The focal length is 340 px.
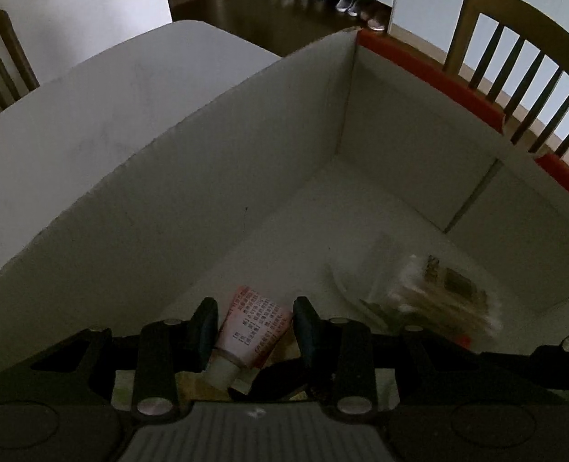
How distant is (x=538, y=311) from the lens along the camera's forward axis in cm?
18.8

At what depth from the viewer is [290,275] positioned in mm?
208

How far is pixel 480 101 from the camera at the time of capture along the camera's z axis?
13.7cm

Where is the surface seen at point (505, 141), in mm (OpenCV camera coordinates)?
(112, -43, 140)

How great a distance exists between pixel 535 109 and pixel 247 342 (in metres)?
0.791

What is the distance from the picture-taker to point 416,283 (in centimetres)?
16.8

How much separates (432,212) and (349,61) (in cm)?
11.3

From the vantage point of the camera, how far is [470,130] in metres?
0.152

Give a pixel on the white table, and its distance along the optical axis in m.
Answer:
[100,104], 0.286 m

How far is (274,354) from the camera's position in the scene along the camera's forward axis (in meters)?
0.155

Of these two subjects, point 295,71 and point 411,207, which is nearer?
point 295,71

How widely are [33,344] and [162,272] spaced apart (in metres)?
0.076

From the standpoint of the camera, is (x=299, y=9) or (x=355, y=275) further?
(x=299, y=9)

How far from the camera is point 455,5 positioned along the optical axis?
1257 millimetres

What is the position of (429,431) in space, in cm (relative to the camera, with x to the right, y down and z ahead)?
(2.7, 3.6, 5.0)

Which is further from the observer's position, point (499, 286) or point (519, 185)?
point (499, 286)

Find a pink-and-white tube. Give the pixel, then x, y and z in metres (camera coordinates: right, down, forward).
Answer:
[254, 326], at (-0.012, 0.040, 0.138)

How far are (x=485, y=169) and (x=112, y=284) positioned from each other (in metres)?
0.198

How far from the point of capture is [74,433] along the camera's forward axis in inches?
1.74
